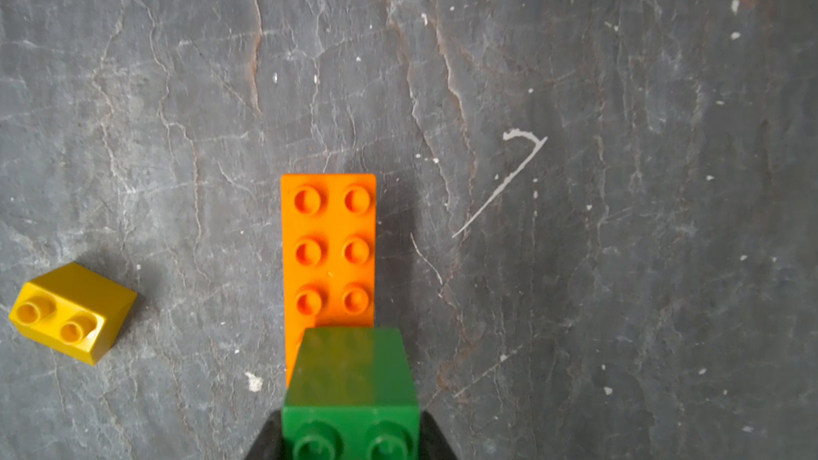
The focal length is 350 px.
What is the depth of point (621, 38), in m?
0.183
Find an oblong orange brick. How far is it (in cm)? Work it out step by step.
Location: (329, 249)
Edges: (283, 278), (374, 278)
Size in the image = 374 - 283 = 91 px
Real size: about 3.1 cm
Distance from the camera = focal length * real size / size in the image = 350 * 3.1 / 91 = 11.9 cm
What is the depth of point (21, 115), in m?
0.150
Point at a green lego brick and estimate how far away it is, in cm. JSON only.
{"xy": [350, 402], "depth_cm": 8.0}
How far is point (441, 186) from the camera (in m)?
0.182
